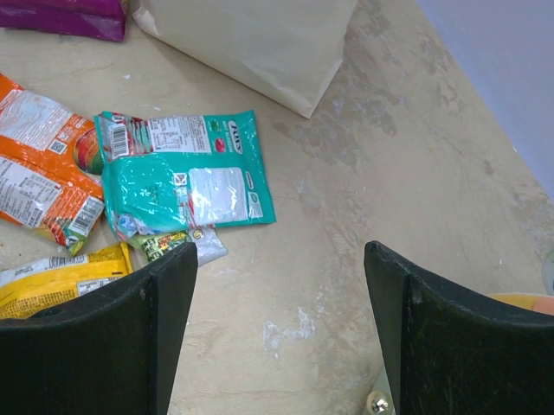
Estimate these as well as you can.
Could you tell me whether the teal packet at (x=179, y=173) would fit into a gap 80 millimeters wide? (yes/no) no
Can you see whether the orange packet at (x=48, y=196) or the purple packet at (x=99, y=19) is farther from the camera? purple packet
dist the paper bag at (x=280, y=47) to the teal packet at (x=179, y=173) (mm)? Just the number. 166
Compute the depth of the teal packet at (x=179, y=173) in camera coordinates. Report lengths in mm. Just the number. 342
